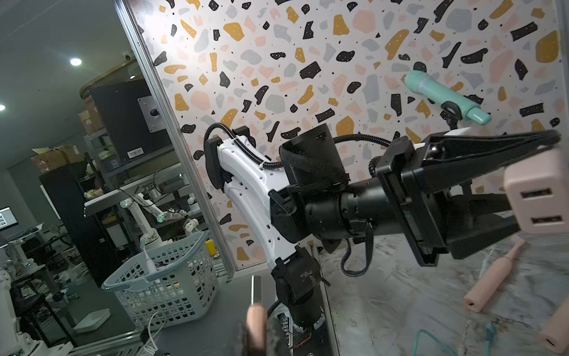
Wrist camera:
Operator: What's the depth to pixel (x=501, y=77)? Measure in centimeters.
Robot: Its depth is about 71.8 centimeters.
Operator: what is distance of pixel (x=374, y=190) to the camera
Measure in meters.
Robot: That's 0.246 meters.
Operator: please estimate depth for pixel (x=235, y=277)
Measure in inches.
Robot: 30.6 inches or so.
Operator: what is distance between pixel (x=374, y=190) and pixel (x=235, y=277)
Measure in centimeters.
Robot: Just about 65.5 centimeters.
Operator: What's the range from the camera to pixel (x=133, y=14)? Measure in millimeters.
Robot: Around 692 millimeters.
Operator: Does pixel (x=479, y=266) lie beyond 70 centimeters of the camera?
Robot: no
